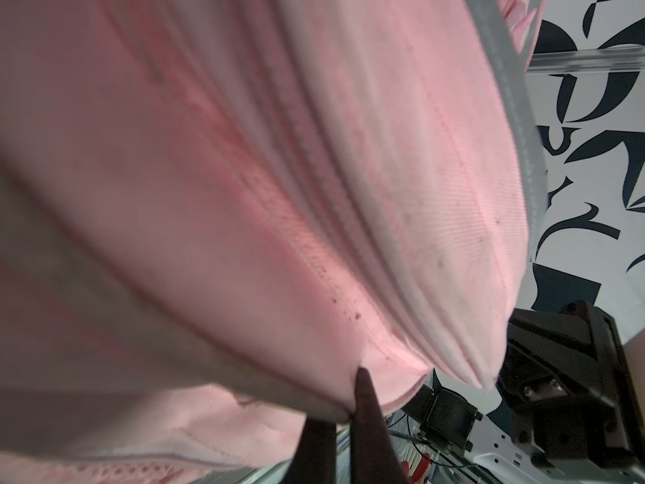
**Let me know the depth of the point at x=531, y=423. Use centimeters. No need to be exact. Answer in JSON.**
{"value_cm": 18}

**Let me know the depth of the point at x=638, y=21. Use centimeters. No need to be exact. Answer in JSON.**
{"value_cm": 48}

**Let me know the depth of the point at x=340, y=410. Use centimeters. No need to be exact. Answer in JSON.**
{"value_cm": 8}

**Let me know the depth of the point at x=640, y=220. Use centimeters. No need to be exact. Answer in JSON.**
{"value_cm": 54}

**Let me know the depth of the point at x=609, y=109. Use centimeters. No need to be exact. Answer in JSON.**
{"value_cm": 58}

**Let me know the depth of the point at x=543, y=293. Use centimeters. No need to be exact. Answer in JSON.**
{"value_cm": 65}

